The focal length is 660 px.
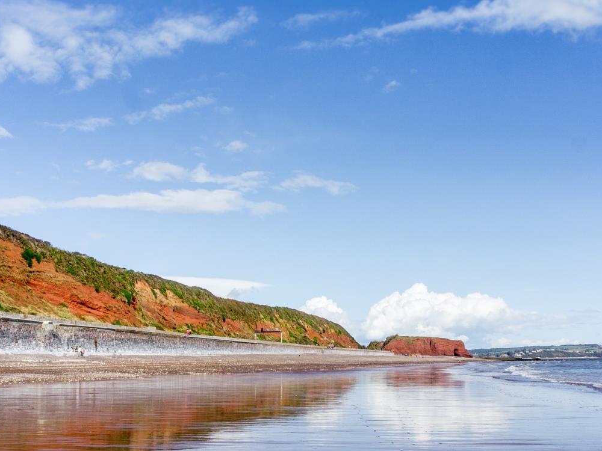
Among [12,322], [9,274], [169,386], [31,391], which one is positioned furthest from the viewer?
[9,274]

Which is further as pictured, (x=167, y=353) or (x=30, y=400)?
(x=167, y=353)

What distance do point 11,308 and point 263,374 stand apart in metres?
21.3

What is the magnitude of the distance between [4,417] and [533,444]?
25.4ft

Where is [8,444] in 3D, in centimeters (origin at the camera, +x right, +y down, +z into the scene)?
(-338, 253, 756)

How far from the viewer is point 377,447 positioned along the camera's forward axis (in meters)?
8.22

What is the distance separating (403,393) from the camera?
61.1 feet

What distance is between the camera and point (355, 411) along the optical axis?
509 inches

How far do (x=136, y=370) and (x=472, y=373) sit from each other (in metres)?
23.1

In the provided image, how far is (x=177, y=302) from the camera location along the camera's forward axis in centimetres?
7372

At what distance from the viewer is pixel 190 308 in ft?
247

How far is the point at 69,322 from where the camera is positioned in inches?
1548

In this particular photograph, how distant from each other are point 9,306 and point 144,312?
21.6 m

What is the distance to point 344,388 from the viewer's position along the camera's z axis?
799 inches

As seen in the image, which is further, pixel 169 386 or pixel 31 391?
pixel 169 386

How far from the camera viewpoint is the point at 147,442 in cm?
802

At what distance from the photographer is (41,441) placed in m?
7.82

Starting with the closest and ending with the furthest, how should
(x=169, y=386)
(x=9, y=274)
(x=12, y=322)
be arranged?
1. (x=169, y=386)
2. (x=12, y=322)
3. (x=9, y=274)

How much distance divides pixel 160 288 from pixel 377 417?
208ft

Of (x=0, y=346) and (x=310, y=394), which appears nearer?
(x=310, y=394)

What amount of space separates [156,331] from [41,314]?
8.13m

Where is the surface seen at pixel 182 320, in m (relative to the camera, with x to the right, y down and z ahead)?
(-12.88, 10.28, 71.17)

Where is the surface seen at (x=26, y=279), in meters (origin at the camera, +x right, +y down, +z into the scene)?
(-21.11, 4.14, 50.25)
